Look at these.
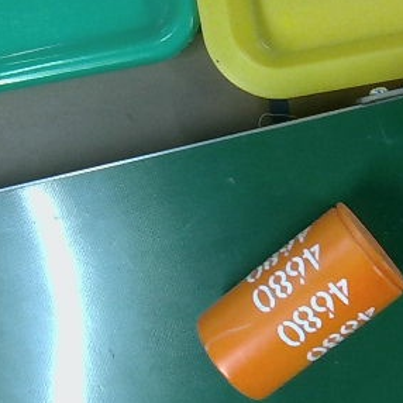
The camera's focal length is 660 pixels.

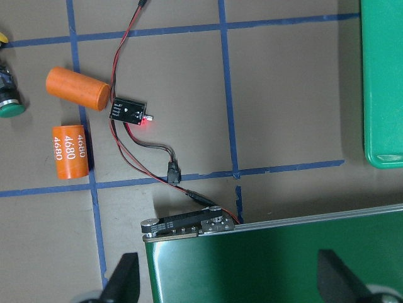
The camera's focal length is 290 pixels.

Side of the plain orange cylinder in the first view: right.
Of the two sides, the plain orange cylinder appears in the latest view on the left.
